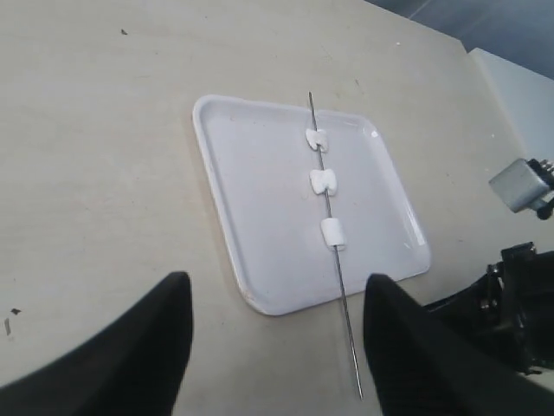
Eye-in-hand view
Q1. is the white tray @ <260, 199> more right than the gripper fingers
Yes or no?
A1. No.

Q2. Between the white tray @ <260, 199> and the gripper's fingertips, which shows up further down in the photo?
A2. In the photo, the gripper's fingertips appear further down.

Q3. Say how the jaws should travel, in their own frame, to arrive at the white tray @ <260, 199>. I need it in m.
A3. Shift 0.015 m left, 0.065 m down and 0.236 m forward.

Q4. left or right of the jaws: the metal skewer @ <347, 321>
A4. Right, I think.

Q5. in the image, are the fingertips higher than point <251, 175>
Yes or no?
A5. No.

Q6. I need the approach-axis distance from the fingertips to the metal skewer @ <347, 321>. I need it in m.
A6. 0.198 m along the approach axis.

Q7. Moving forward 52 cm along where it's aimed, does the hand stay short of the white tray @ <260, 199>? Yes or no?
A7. No.

